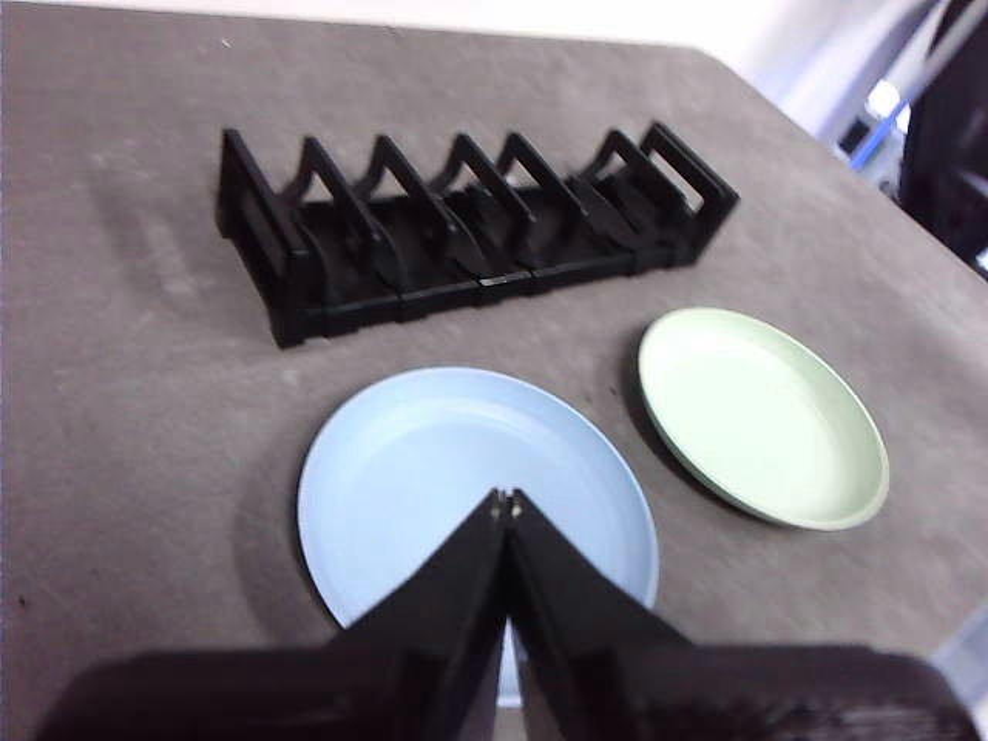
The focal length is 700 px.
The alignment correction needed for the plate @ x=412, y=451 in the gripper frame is 5.5 centimetres left and 11.6 centimetres down.
